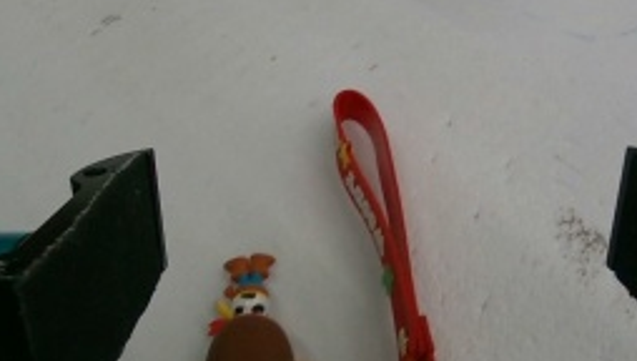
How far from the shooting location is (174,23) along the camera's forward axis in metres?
0.252

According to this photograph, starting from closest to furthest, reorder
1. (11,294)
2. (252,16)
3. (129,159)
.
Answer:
(11,294) → (129,159) → (252,16)

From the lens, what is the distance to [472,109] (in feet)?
0.731

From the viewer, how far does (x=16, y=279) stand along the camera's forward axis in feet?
0.202

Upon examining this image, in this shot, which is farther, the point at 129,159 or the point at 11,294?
the point at 129,159

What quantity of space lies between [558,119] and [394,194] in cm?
8.5

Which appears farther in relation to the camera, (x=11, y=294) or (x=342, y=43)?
(x=342, y=43)

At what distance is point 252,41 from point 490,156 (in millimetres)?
116

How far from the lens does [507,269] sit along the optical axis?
0.186m

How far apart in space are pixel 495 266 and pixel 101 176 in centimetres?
14.1

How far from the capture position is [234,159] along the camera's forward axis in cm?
21.2

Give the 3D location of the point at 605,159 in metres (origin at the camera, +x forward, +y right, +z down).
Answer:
(0.208, 0.111, -0.008)

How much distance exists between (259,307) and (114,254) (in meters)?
0.095

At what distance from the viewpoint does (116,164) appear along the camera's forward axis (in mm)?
88

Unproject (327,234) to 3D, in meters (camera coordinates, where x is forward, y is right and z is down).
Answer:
(0.195, 0.003, 0.019)

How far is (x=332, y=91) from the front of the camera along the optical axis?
229mm

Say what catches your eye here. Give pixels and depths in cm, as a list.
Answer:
- red strap [374,219]: 18.2 cm

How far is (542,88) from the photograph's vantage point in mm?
228
